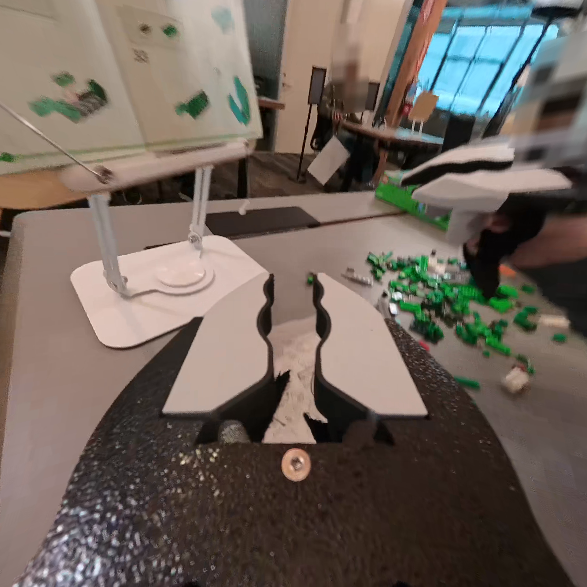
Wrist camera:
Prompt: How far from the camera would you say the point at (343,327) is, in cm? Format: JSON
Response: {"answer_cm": 9.0}

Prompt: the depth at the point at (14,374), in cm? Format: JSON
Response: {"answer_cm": 21.7}

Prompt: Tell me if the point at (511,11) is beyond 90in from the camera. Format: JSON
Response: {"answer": true}

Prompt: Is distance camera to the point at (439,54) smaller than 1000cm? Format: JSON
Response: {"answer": true}

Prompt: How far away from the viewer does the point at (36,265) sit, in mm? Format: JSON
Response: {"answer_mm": 318}

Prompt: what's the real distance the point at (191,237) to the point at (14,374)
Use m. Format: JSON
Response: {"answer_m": 0.247}

